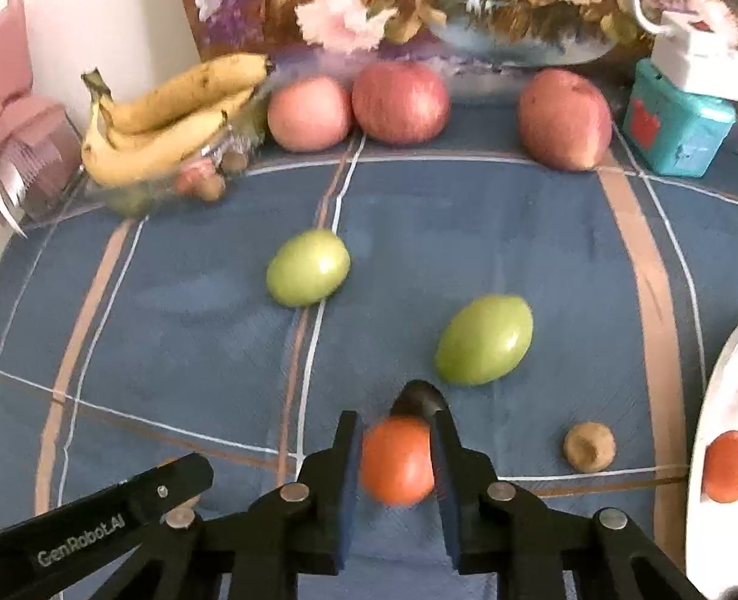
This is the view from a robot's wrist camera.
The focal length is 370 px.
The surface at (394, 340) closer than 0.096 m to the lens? No
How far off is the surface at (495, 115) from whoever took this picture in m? 0.296 m
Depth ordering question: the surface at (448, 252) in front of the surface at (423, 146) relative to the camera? Yes
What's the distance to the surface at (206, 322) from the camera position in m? 0.230 m
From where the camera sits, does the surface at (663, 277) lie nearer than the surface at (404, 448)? No
